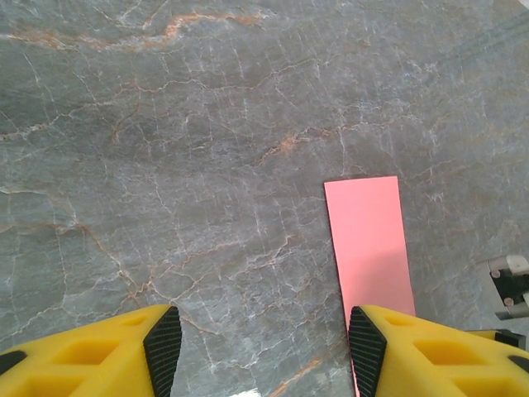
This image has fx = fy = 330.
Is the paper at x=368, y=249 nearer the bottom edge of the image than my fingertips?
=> No.
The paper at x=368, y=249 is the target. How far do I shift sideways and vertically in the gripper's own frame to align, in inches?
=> Right by 3.6 inches; down by 3.7 inches.
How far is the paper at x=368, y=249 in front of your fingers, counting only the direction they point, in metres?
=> 0.173 metres.
